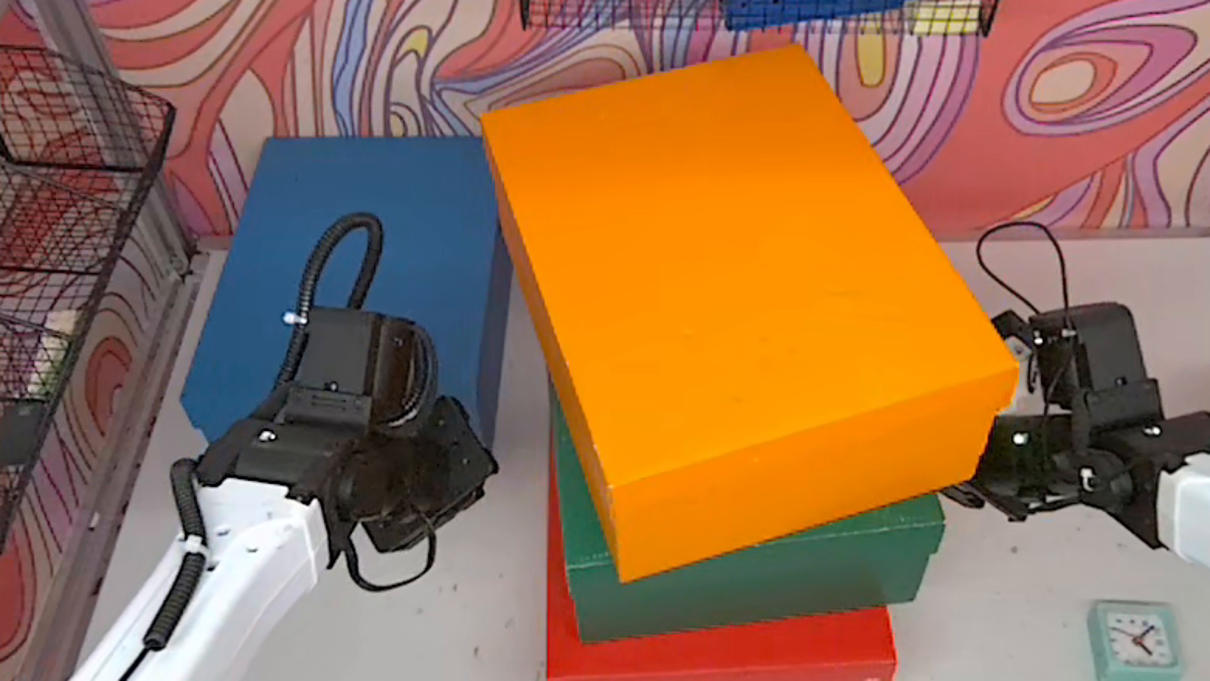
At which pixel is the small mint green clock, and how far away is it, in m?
(1133, 646), 0.914 m
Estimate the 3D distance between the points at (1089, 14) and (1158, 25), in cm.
6.2
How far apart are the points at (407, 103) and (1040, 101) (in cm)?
63.6
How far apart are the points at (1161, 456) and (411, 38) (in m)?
0.770
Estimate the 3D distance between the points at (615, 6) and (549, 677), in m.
0.609
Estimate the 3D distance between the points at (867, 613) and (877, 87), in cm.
54.9
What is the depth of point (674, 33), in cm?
109.0
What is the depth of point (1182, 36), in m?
1.091
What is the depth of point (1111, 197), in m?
1.246
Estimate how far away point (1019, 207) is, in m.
1.248
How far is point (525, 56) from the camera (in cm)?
110.2
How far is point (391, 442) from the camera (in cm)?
71.0
